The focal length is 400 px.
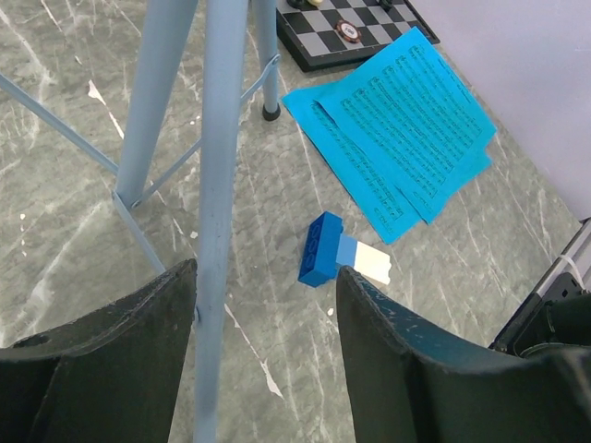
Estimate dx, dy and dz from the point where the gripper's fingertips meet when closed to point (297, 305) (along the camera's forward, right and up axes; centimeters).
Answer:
(20.9, 1.3, -5.7)

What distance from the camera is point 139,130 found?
221 mm

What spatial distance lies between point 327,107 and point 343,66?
98 millimetres

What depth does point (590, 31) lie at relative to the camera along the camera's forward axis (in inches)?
23.41

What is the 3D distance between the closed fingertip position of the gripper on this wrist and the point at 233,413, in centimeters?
19.5

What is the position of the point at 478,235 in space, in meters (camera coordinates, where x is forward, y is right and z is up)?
(0.523, 0.237, -0.019)

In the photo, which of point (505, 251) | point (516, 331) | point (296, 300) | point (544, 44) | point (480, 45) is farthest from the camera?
point (480, 45)

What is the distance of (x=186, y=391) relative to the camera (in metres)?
0.287

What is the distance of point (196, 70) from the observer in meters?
0.425

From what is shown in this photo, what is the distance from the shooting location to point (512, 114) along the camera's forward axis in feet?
2.335

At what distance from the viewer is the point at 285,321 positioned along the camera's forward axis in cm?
34.6

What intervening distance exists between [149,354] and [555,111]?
0.764m

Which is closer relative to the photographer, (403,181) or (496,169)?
(403,181)

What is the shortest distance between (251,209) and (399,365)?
12.50 inches

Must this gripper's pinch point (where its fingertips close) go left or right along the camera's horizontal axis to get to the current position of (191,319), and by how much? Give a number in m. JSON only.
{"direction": "left", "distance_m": 0.025}

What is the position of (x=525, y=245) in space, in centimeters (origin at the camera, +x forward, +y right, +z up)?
(56.4, 32.2, -3.3)

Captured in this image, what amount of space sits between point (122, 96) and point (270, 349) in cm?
26.8

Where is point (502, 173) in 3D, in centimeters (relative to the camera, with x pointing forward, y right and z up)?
(62.0, 31.8, 7.4)

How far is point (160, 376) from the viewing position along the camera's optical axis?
0.103 m

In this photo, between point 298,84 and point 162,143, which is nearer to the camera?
point 162,143

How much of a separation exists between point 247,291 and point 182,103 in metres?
0.201

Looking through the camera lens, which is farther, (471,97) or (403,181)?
(471,97)

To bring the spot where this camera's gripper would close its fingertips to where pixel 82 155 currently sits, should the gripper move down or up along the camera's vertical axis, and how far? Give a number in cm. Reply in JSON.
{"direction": "up", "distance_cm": 7.4}

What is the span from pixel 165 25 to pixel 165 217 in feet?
0.650

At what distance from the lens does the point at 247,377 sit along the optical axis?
0.310 metres

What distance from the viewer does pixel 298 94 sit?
478 millimetres

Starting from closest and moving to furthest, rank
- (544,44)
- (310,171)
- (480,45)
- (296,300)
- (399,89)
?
1. (296,300)
2. (310,171)
3. (399,89)
4. (544,44)
5. (480,45)
